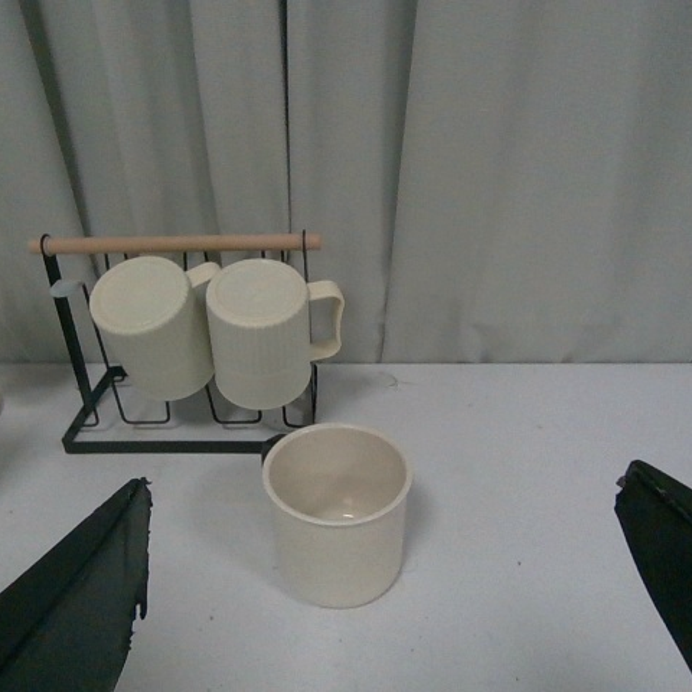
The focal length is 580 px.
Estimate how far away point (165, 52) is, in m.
0.459
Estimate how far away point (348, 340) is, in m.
0.612
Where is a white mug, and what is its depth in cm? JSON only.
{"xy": [258, 299], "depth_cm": 41.7}
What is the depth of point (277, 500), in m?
0.342
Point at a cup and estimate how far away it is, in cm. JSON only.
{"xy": [338, 479], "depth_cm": 42.3}
